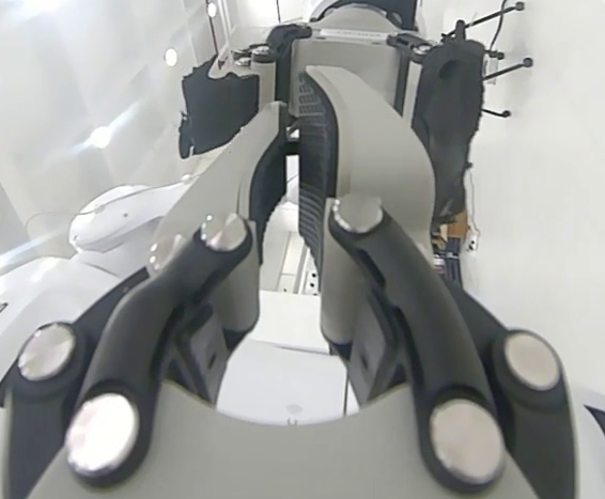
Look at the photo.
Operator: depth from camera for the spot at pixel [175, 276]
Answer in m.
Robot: 0.095 m
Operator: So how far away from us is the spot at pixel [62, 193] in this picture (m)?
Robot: 4.901 m
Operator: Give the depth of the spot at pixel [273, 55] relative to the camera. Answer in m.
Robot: 0.191 m
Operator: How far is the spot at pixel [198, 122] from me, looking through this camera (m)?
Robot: 0.196 m
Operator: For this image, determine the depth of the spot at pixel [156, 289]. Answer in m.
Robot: 0.092 m
